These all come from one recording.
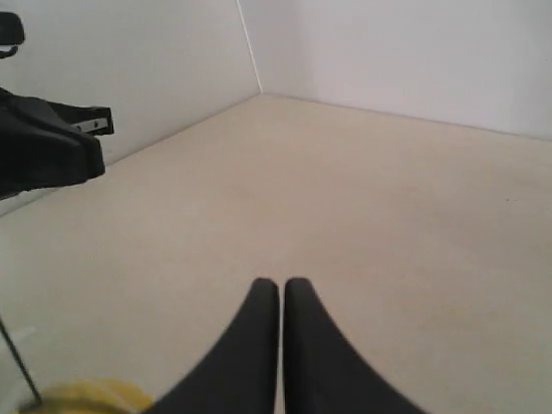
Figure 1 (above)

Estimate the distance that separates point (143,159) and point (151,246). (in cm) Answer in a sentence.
The straight-line distance between point (143,159) and point (151,246) is 33.5 centimetres.
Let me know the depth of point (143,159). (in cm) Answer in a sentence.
Seen from the camera, point (143,159) lies at a depth of 92.4 centimetres.
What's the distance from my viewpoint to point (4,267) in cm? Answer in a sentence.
Seen from the camera, point (4,267) lies at a depth of 68.4 centimetres.
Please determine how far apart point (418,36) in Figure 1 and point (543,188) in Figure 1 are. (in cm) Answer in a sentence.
The distance separating point (418,36) in Figure 1 and point (543,188) in Figure 1 is roughly 28.1 centimetres.
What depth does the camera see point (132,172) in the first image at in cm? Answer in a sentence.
The depth of point (132,172) in the first image is 88.0 centimetres.
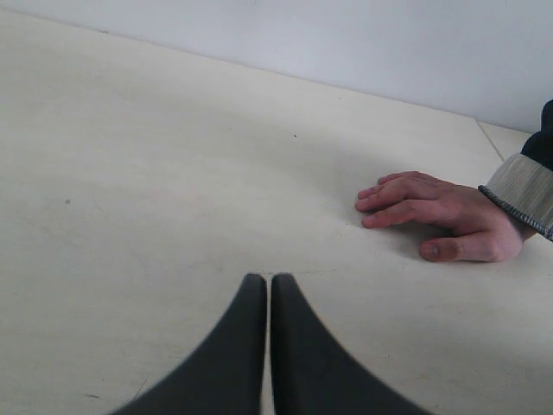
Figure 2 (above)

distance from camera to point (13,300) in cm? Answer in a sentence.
The picture puts point (13,300) at a depth of 27.6 centimetres.
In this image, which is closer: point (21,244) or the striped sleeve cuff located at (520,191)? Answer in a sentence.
Between point (21,244) and the striped sleeve cuff located at (520,191), the one closer to the camera is point (21,244).
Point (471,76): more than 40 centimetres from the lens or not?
yes
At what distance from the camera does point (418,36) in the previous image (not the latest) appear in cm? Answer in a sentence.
The camera sees point (418,36) in the previous image (not the latest) at a depth of 68.2 centimetres.
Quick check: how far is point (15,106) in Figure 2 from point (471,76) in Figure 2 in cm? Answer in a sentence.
The estimated distance from point (471,76) in Figure 2 to point (15,106) in Figure 2 is 62.0 centimetres.
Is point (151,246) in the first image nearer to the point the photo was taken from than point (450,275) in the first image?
no
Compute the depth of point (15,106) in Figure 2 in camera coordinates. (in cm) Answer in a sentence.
The camera is separated from point (15,106) in Figure 2 by 44.0 centimetres.
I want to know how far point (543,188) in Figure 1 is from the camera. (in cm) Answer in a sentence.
Measured from the camera, point (543,188) in Figure 1 is 52.9 centimetres away.
